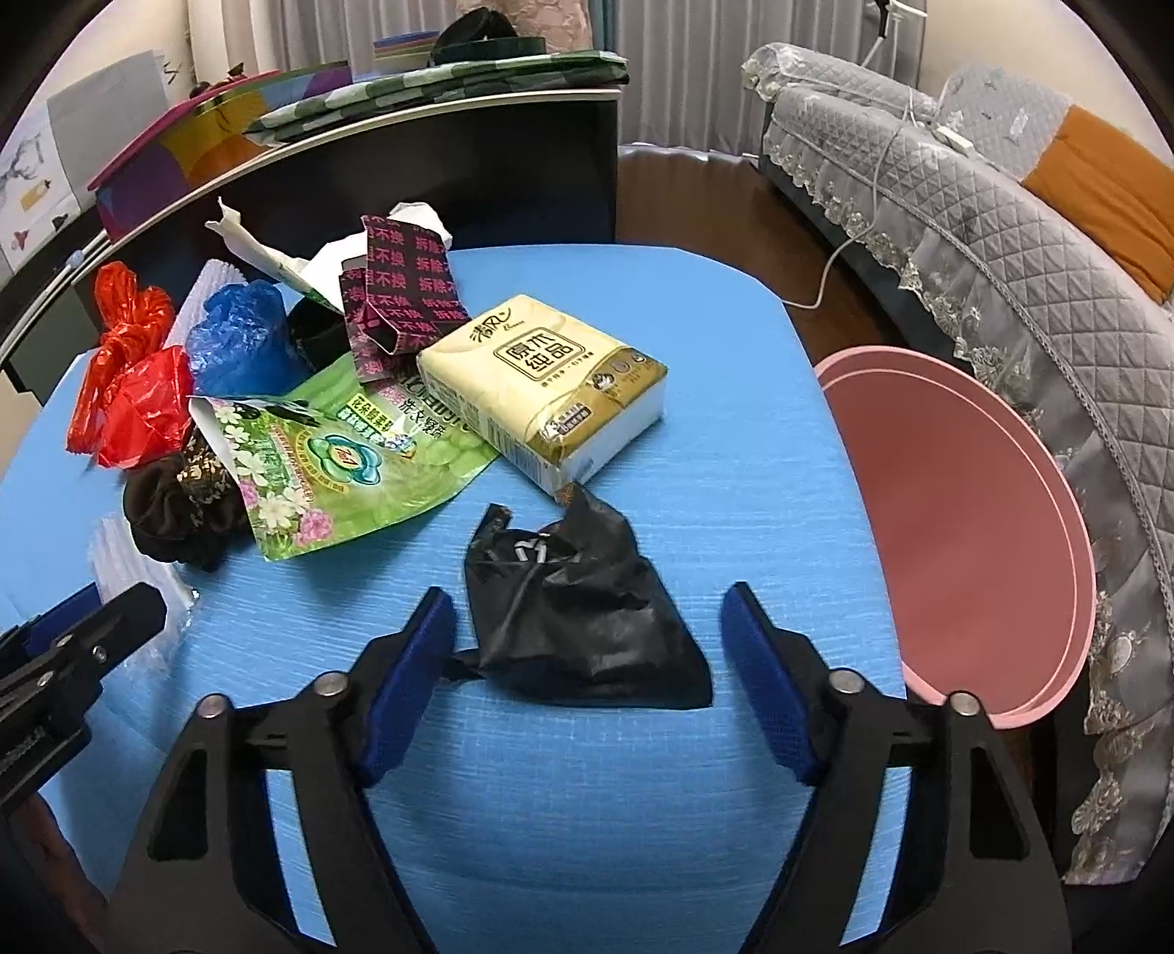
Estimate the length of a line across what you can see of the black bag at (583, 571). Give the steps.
Actual span ≈ 5.7 cm
Edges: (580, 707), (586, 490)
Span in pixels = sqrt((586 - 580)^2 + (707 - 490)^2) = 217 px
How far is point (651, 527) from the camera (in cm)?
13.6
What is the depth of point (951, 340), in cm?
48.3
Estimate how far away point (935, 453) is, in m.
0.27
